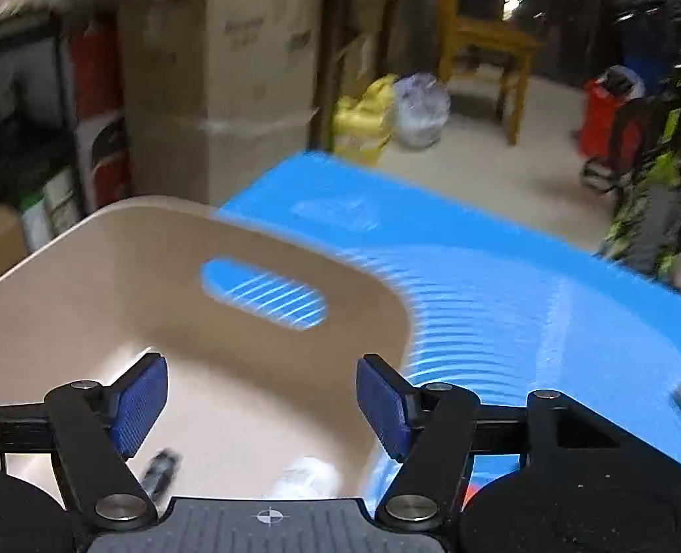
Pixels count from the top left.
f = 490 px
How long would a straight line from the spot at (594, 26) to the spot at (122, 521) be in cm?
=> 323.6 cm.
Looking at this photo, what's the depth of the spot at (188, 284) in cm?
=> 31.8 cm.
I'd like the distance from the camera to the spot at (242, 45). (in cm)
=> 85.9 cm.
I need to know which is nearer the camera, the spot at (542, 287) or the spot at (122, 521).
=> The spot at (122, 521).
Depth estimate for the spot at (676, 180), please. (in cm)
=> 79.5 cm.
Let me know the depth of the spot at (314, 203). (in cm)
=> 53.3 cm.
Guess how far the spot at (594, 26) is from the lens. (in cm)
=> 242.1 cm.
